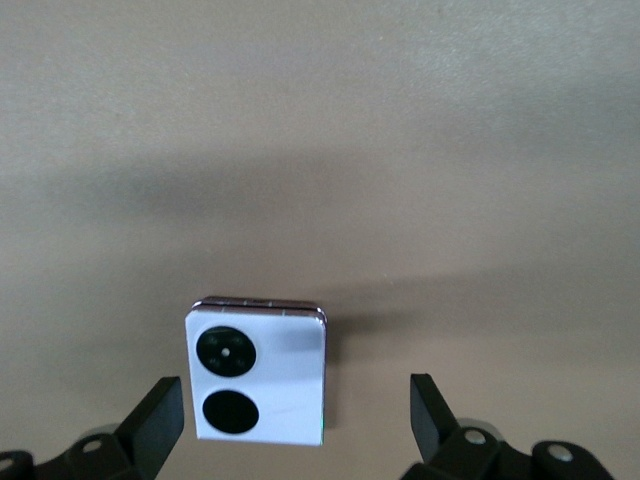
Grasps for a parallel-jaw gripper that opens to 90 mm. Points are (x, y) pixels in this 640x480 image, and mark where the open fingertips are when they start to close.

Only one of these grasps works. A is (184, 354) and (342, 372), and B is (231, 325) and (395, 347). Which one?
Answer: A

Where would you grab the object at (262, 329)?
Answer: [[183, 364], [342, 372]]

